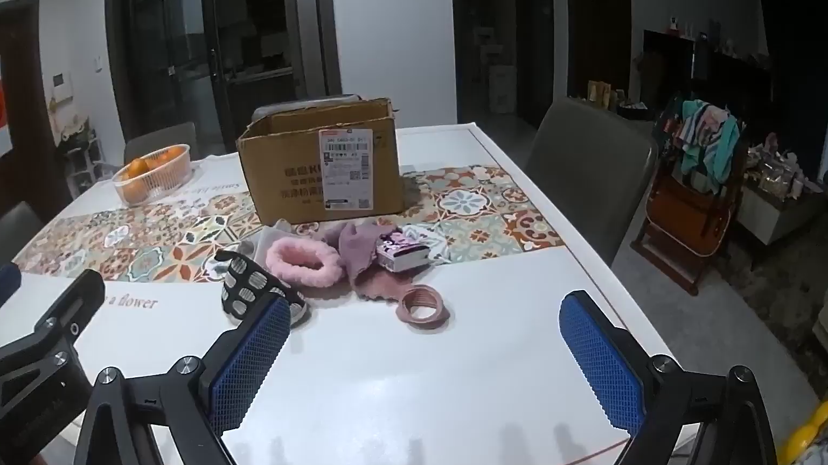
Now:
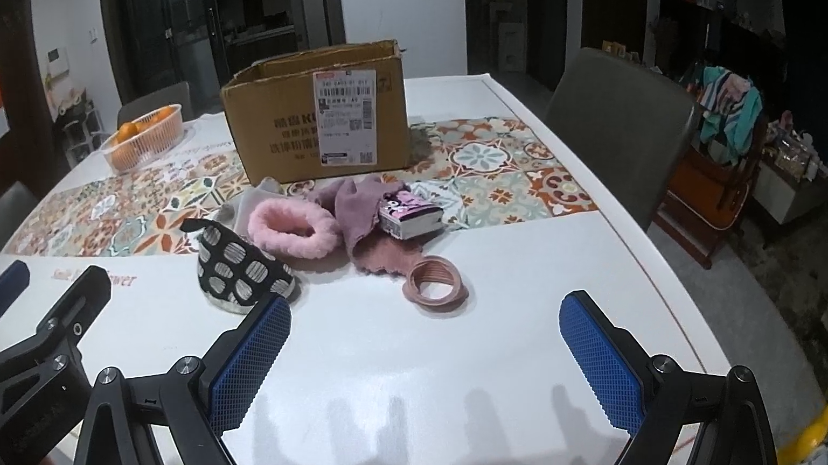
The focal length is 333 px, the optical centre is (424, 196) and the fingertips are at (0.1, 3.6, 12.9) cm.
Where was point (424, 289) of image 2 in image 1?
[413, 311]
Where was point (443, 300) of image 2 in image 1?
[428, 318]
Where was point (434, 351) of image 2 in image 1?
[422, 362]
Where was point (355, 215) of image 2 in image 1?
[356, 252]
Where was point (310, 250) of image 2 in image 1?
[319, 280]
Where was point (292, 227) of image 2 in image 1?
[303, 261]
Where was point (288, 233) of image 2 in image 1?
[300, 266]
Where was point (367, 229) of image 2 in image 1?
[366, 263]
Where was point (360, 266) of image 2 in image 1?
[360, 293]
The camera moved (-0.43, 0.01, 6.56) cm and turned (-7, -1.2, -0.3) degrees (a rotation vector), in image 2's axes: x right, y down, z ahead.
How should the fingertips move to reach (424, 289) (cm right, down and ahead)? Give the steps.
Same point in image 1: (413, 311)
Lens distortion: too large to triangulate
Depth by eye ≈ 27.1 cm
Right of the camera = (x − centre x) × depth ÷ focal length = (424 − 424) × 27.1 ÷ 333 = 0.0 cm
Down from the camera = (y − centre y) × depth ÷ focal length = (289 − 196) × 27.1 ÷ 333 = 7.6 cm
From the fingertips = (right, down, depth) − fingertips = (0.0, 7.6, 27.1) − (0.1, 3.6, 12.9) = (-0.1, 4.0, 14.2) cm
If I closed now, would that point be between the fingertips? no
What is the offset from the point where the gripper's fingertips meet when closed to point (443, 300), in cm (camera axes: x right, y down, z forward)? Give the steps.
Same point in image 1: (428, 318)
Lens distortion: too large to triangulate
Depth by eye ≈ 24.3 cm
Right of the camera ≈ 1.5 cm
Down from the camera ≈ 7.8 cm
From the fingertips = (right, down, depth) − fingertips = (1.5, 7.8, 24.3) − (0.1, 3.6, 12.9) = (1.4, 4.2, 11.4) cm
If I closed now, would that point be between the fingertips? no
